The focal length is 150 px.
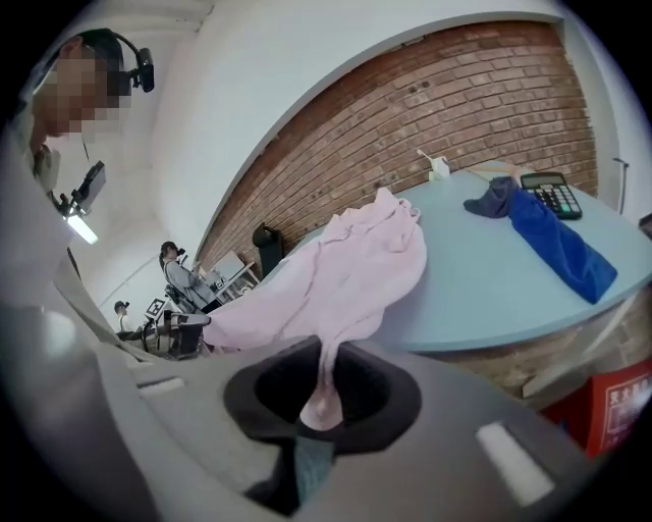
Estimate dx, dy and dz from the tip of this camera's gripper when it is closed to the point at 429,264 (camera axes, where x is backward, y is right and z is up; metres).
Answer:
(-0.141, 0.191, 0.046)

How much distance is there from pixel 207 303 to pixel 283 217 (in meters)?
1.165

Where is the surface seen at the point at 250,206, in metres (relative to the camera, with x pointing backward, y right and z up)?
(-1.260, -0.695, 0.488)

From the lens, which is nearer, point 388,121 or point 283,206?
point 388,121

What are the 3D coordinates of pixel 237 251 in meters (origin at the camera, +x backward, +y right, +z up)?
(-1.799, -1.139, 0.119)

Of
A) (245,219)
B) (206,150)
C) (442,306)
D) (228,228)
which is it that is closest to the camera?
(442,306)

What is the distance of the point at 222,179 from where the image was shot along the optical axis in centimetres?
102.0

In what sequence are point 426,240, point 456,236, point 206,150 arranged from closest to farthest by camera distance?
point 456,236, point 426,240, point 206,150

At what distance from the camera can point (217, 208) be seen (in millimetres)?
1283

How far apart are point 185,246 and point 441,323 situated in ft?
12.042

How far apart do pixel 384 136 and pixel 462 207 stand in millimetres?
568

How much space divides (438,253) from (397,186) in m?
0.640

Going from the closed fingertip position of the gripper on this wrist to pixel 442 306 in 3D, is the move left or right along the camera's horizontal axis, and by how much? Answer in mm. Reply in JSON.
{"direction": "right", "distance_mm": 164}

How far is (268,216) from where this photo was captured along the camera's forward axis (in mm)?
1242

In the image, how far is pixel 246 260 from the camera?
184.1 cm

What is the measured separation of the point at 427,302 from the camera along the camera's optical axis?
7.77 inches

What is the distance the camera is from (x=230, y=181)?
100.2 cm

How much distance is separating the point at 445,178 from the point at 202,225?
233.3 centimetres

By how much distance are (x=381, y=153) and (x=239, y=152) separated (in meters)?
0.886

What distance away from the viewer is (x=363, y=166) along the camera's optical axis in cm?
75.1

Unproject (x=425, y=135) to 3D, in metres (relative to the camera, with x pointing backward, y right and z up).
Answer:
(-0.534, 0.464, 0.595)

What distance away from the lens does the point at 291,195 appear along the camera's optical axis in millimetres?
1034

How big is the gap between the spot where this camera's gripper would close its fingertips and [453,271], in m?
0.233

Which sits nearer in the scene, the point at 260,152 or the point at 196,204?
the point at 260,152

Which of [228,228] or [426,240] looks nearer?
[426,240]

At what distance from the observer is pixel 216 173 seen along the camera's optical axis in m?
1.007
